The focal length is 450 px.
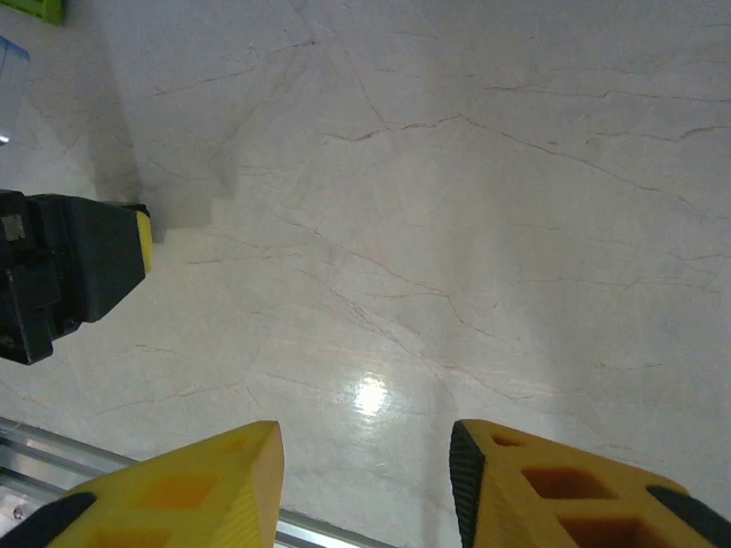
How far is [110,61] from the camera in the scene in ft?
0.862

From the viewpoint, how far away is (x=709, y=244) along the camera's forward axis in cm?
18.6

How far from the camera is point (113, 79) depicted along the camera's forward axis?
10.41 inches

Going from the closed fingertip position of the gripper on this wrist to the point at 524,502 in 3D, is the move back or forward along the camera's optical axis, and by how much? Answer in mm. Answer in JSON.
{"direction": "back", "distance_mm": 33}

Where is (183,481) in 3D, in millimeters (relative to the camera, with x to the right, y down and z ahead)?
(-28, 33, 71)

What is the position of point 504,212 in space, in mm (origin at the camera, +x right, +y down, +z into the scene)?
(68, -29, 210)

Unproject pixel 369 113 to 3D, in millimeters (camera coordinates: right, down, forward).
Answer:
(5, -80, 220)

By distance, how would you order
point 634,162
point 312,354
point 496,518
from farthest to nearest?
point 312,354, point 634,162, point 496,518

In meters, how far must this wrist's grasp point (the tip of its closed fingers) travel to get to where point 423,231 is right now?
0.146

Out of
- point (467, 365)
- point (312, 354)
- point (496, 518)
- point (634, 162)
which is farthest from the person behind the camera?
point (312, 354)

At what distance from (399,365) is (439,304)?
0.042 m

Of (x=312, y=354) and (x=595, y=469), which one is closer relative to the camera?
(x=595, y=469)

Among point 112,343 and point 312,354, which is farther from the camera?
point 112,343

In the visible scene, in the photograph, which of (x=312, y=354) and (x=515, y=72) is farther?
(x=312, y=354)

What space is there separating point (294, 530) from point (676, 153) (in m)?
0.300

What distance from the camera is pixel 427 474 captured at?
0.252 meters

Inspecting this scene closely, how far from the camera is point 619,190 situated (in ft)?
0.633

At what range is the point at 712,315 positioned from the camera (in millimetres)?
191

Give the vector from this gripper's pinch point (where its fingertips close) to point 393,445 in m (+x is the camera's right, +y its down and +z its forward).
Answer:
(0.018, 0.062, 0.163)

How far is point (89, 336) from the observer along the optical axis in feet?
1.037

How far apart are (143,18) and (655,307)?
0.994ft

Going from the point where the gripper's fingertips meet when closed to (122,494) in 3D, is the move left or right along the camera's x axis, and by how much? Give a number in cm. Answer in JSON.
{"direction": "left", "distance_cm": 3.5}

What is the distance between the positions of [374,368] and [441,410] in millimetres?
43

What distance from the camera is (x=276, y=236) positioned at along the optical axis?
0.251m

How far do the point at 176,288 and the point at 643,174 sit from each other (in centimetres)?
25.9

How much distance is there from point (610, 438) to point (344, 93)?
214 mm

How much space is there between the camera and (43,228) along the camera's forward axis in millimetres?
186
